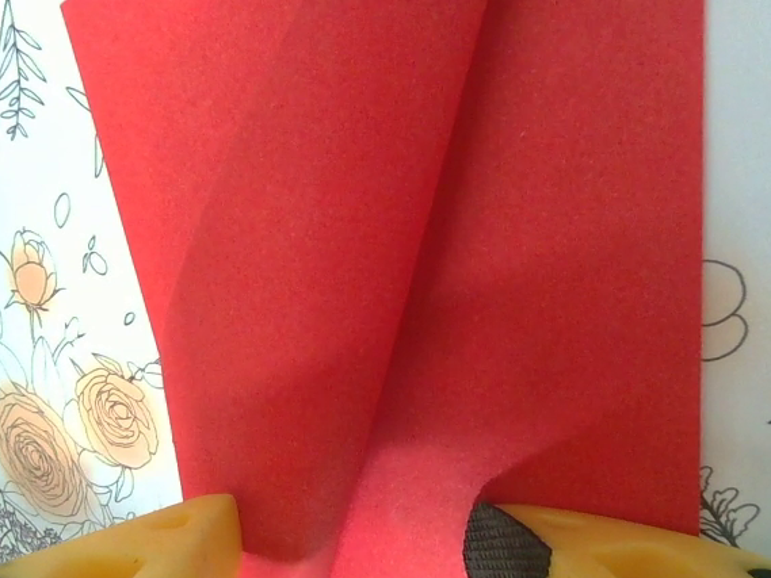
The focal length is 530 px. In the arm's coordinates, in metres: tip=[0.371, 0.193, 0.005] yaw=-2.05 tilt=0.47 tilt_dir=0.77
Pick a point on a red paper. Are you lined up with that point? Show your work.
Red paper: at (275, 125)
Spot straight below the gripper: (372, 515)
Offset right in the image: about -0.010 m
Offset up in the image: about 0.065 m
Image right, in the arm's axes = (cos(yaw), sin(yaw)) = (cos(-2.05), sin(-2.05)) = (-0.461, -0.887)
Image up, in the arm's axes = (-sin(yaw), cos(yaw)) = (0.887, -0.461)
Move = offset right * image right + offset up * image up = -0.010 * (-0.461, -0.887) + 0.065 * (0.887, -0.461) = (0.062, -0.021) m
Target = tip + move = (0.371, 0.193) + (0.062, -0.021) = (0.433, 0.172) m
Distance to move = sqrt(0.062^2 + (-0.021)^2) = 0.065 m
Lined up (within 0.02 m)? 0.065 >= 0.02, so no
